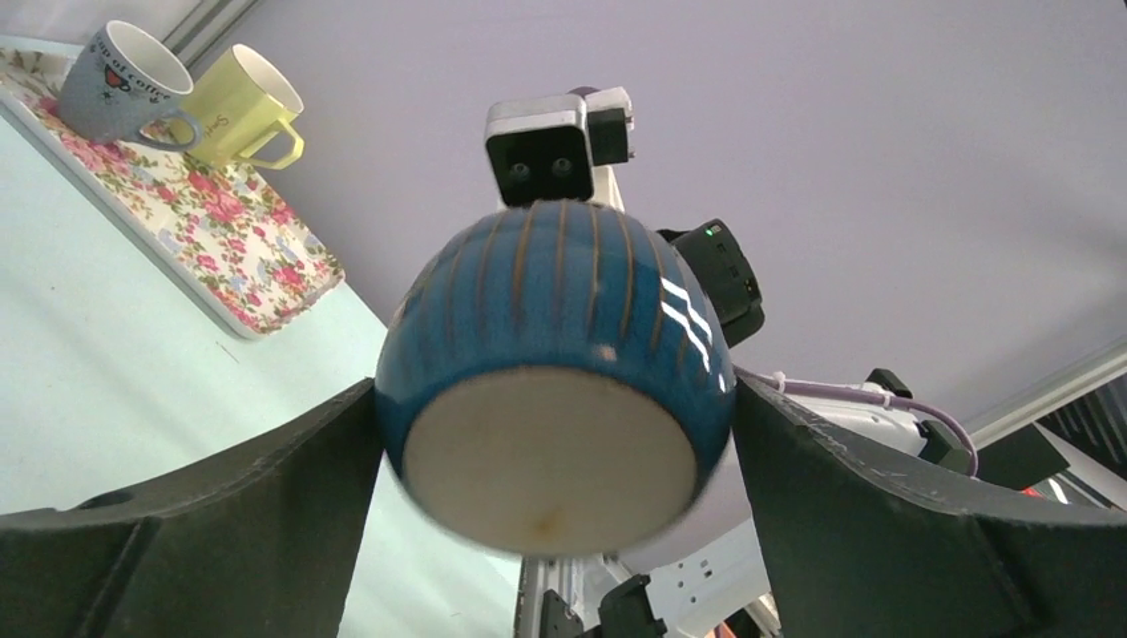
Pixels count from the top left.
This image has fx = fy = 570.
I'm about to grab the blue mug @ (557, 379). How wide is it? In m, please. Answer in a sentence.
Width-wise, the blue mug @ (557, 379) comes in at 0.076 m.
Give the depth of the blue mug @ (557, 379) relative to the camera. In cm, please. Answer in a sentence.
The distance between the lens and the blue mug @ (557, 379) is 10.4 cm.
